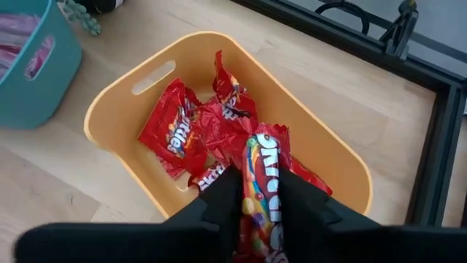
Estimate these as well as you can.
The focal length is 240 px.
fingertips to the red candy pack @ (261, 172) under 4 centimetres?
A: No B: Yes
B
